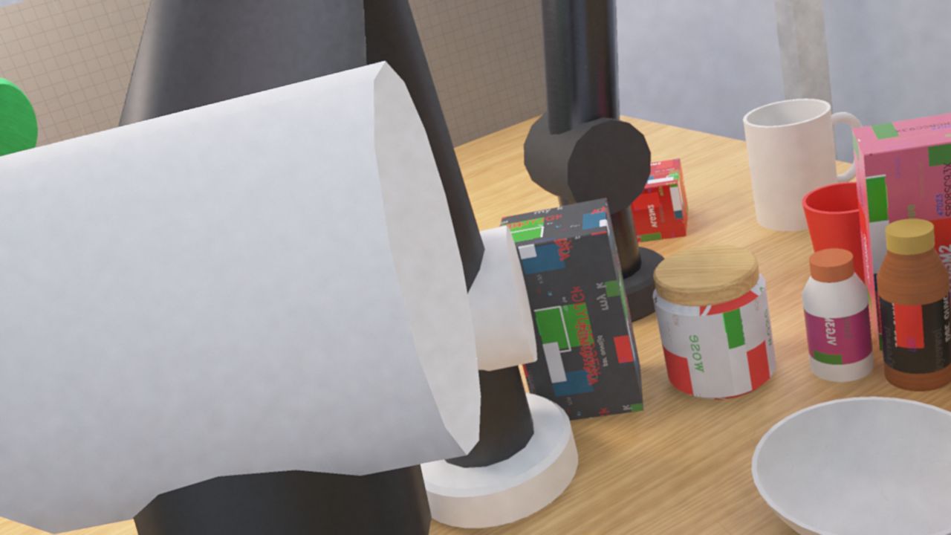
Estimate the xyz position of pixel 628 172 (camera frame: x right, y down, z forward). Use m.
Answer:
(0.134, -0.084, 0.807)

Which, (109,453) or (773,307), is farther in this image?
(773,307)

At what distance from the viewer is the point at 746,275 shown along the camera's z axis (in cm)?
67.1

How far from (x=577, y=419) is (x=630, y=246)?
19.6cm

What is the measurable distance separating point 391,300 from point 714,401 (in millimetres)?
573

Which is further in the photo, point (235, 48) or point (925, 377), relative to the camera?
point (925, 377)

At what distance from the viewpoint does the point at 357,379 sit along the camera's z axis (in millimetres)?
183

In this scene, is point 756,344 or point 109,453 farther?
point 756,344

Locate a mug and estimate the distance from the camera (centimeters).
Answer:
[792,157], 90.6 centimeters

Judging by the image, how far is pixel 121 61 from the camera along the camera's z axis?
1282mm

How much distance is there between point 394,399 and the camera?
0.610 feet

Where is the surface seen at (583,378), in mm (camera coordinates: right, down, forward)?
(84, 86, 711)

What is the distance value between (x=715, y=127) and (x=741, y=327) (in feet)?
9.191

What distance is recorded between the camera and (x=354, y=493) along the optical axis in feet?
0.695

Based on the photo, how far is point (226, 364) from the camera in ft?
0.599

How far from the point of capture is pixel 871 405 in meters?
0.599

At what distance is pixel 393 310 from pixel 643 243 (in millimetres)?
849

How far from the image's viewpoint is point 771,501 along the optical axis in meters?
0.537
